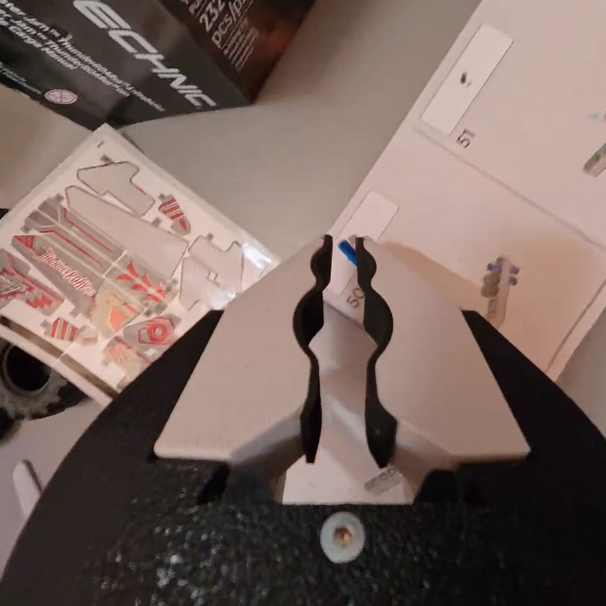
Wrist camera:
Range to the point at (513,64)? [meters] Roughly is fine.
Its depth is about 0.16 meters.
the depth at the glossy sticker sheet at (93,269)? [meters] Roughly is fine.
Depth: 0.20 meters.
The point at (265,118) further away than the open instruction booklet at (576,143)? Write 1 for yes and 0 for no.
1
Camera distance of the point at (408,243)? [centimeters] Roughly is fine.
17 centimeters or so.
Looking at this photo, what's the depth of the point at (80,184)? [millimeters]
Estimated at 201 millimeters.
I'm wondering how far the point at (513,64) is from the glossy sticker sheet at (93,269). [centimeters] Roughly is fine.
I'd say 23 centimeters.
